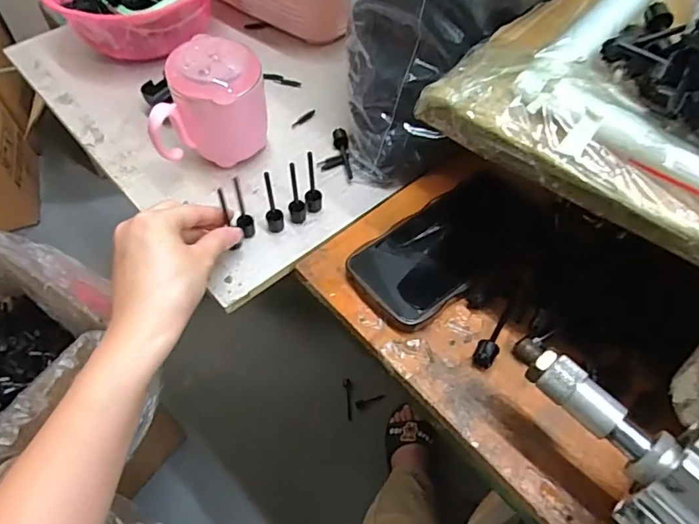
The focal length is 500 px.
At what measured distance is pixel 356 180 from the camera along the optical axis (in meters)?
0.466

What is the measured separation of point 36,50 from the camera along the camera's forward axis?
1.957 feet

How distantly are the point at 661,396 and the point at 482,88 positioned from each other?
230 millimetres

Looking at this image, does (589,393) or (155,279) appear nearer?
(589,393)

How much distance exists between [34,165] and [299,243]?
1.430 m

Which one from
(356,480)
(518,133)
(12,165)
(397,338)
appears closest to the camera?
(518,133)

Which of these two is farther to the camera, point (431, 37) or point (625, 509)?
point (431, 37)

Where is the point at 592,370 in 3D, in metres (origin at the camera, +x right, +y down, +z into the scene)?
(0.161, 0.072, 0.339)

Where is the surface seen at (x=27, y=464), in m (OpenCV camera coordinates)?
(-0.176, 0.111, 0.268)

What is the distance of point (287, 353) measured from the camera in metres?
1.124

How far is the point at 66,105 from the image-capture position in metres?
0.532

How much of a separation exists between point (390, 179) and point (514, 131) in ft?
0.572

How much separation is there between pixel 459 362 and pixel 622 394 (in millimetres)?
105

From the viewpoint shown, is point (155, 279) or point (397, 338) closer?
point (155, 279)

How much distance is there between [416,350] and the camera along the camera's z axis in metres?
0.364

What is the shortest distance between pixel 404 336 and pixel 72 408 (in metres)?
0.219

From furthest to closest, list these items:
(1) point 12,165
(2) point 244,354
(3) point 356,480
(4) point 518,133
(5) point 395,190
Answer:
(1) point 12,165
(2) point 244,354
(3) point 356,480
(5) point 395,190
(4) point 518,133

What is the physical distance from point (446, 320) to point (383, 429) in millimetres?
708

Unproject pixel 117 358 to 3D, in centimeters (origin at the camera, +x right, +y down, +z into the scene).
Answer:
(-13.9, 5.8, 29.6)

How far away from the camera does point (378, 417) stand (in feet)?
3.403

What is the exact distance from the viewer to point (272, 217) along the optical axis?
16.59 inches

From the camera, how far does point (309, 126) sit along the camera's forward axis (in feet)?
1.683

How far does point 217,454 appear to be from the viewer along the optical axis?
103.8 cm
